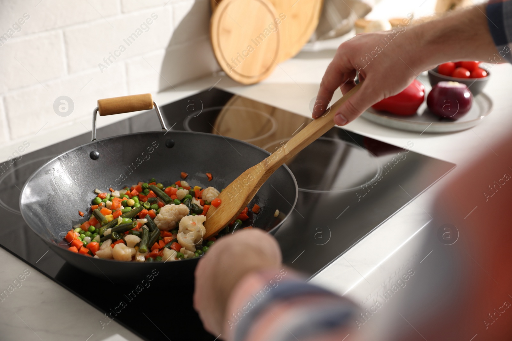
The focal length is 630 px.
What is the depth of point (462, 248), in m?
0.851
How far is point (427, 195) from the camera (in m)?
0.907
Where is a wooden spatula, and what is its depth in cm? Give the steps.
Location: (265, 170)
Opposite edges: (204, 237), (360, 84)
Size in the image = sqrt((360 - 204)**2 + (237 - 84)**2) = 219 px
Actual size ~ 28.2 cm
Depth = focal length * actual size / size in the image = 630 * 28.2 / 219 = 81.1 cm
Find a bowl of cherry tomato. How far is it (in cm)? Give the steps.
Location: (460, 74)
Opposite edges: (428, 71), (488, 77)
Size in the image = sqrt((488 - 428)**2 + (77 - 71)**2) = 60 px
Actual size ~ 11.4 cm
Depth = focal length * actual size / size in the image = 630 * 11.4 / 60 = 119.7 cm
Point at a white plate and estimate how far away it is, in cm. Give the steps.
Location: (431, 119)
Opposite edges: (362, 116), (490, 112)
Size in the image = sqrt((490 - 362)**2 + (116 - 112)**2) = 128 px
Actual size ~ 22.4 cm
Depth = focal length * actual size / size in the image = 630 * 22.4 / 128 = 110.2 cm
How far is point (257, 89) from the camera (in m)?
1.258
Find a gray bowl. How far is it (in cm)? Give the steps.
Location: (468, 81)
Opposite edges: (428, 76), (485, 85)
Size in the image = sqrt((485 - 428)**2 + (85 - 76)**2) = 58 px
Actual size ~ 10.7 cm
Depth = focal length * actual size / size in the image = 630 * 10.7 / 58 = 116.2 cm
